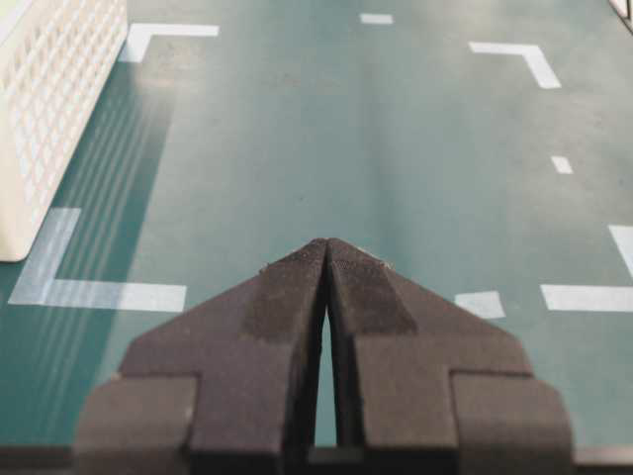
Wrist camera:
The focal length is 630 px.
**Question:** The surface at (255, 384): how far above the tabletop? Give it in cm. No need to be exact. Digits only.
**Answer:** 20

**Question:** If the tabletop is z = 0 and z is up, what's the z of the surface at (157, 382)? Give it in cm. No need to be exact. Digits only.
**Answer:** 20

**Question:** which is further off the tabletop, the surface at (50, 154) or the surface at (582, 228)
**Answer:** surface at (50, 154)

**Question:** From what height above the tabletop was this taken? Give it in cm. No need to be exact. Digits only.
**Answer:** 26

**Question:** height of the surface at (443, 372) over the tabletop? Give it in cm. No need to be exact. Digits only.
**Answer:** 20

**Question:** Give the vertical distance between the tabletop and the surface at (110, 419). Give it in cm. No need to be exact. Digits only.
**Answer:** 20

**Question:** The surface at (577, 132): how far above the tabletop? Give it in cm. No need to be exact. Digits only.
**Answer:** 0

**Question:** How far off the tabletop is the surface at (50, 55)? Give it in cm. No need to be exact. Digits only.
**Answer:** 8

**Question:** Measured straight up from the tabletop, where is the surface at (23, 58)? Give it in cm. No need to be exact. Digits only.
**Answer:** 9

